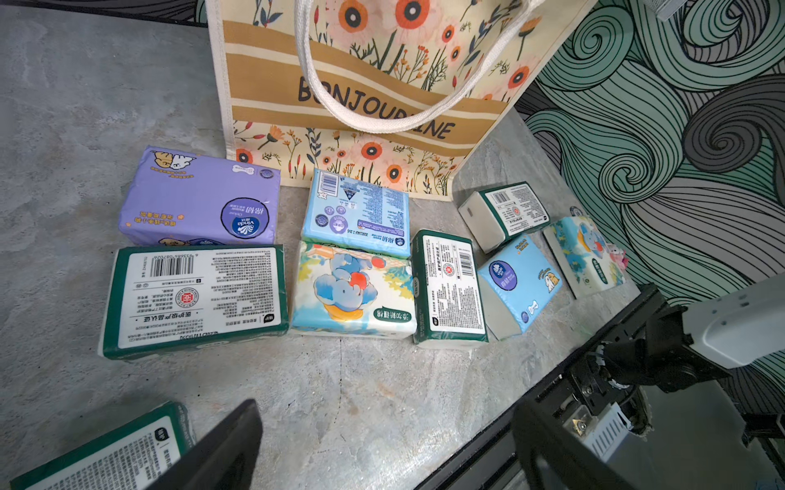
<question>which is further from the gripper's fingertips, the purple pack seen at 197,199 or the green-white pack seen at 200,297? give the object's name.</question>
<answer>purple pack</answer>
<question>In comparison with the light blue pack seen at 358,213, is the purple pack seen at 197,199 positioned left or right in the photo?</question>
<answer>left</answer>
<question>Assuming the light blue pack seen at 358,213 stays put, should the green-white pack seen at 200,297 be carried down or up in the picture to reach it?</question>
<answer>up</answer>
